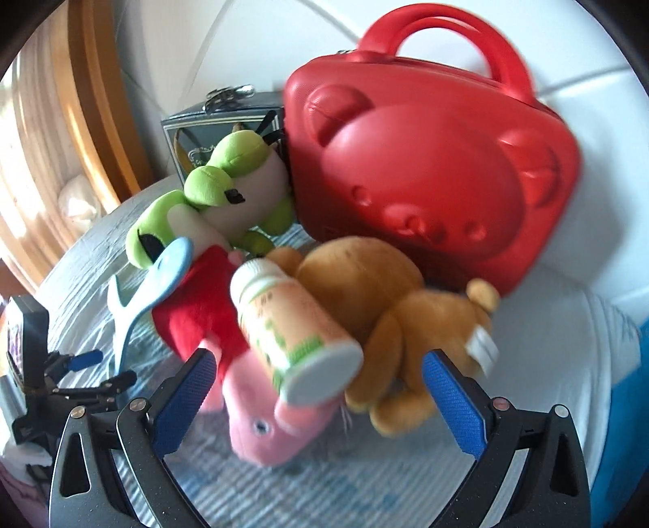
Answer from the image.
Measured in 3D, the distance from the point at x=154, y=342 to the point at x=448, y=371 is 30.3 cm.
The range from the camera to the point at x=307, y=399 is 12.6 cm.
The point at x=448, y=371 lies at roughly 8.8 cm from the camera.
Between the point at x=417, y=346 and the point at x=233, y=467, the one that comes first in depth is the point at x=417, y=346.
